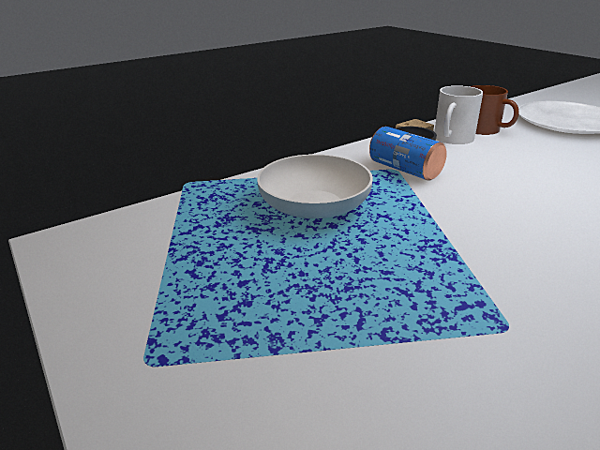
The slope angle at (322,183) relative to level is 27°.
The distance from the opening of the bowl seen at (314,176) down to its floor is 0.05m.
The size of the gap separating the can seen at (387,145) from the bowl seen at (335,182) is 0.09m.
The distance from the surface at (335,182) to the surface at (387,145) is 0.12m.
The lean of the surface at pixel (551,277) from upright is 90°.
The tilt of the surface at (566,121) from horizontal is 0°.
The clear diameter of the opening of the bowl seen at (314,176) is 0.17m.
